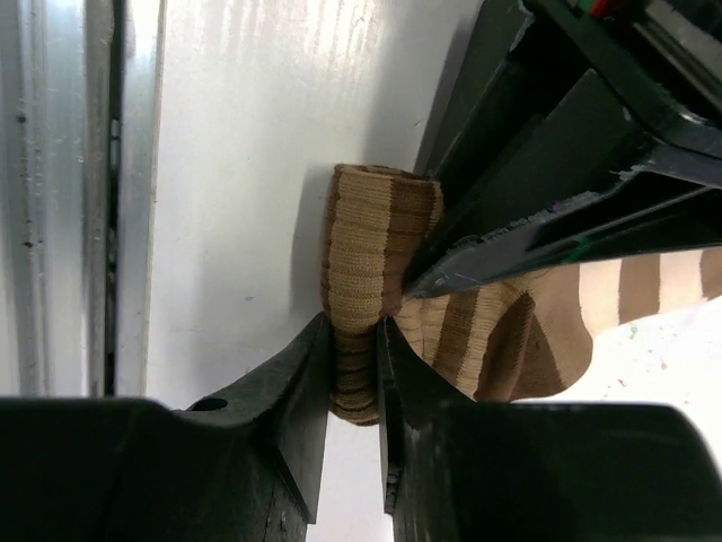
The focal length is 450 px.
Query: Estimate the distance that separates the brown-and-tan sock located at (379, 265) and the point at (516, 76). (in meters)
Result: 0.060
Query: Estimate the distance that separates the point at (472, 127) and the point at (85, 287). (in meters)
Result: 0.121
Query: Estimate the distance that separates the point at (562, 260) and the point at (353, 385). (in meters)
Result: 0.072
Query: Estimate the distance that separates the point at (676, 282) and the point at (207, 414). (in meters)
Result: 0.201
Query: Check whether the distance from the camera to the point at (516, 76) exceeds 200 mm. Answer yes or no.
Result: no
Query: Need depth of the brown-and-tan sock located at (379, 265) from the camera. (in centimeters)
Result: 12.5
